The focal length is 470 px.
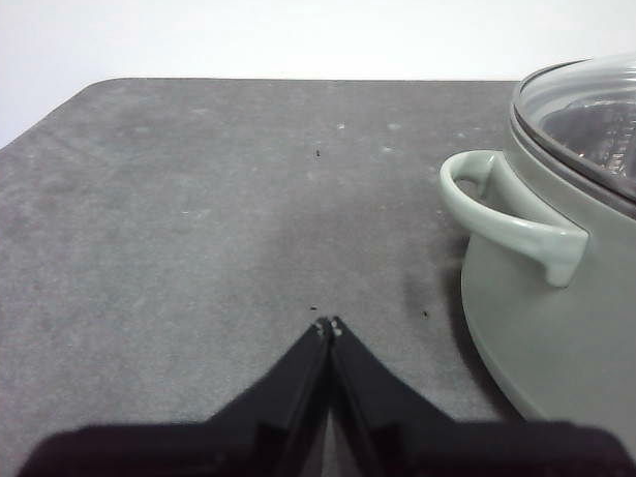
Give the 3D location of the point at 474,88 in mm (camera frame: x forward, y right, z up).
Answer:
(702, 234, 225)

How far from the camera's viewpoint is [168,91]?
2.265 ft

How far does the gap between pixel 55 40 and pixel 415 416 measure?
81.6cm

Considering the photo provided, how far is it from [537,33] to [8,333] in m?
0.756

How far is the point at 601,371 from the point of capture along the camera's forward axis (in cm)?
17.4

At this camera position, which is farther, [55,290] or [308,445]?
[55,290]

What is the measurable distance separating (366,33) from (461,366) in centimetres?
58.1

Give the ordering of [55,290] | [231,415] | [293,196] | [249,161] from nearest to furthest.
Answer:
[231,415], [55,290], [293,196], [249,161]

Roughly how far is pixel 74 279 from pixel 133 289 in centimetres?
4.5

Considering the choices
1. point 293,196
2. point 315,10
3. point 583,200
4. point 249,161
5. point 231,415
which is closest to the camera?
point 231,415

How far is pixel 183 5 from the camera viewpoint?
27.02 inches

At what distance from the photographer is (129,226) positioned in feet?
1.281

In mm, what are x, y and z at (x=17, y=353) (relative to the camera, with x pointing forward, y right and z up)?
(279, -175, -67)

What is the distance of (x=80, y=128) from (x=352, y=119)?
1.075ft

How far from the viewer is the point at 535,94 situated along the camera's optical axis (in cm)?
24.8

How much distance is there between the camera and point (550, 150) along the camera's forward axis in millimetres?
185

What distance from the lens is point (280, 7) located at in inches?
27.05

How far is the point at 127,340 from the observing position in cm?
28.6

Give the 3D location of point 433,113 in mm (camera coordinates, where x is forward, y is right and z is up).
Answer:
(616, 153, 165)

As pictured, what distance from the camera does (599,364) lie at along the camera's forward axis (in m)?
0.174

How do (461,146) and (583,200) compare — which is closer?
(583,200)

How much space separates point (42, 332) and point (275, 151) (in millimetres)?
296

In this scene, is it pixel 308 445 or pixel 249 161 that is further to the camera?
pixel 249 161
